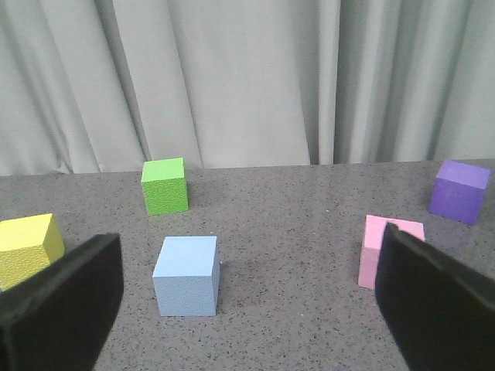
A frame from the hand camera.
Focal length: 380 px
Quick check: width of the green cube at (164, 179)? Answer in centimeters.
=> 6.1
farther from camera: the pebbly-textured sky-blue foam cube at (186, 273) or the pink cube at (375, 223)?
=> pink cube
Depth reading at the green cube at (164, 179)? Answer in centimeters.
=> 54.4
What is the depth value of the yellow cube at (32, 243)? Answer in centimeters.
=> 43.2
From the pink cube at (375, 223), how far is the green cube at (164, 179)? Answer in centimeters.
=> 29.1
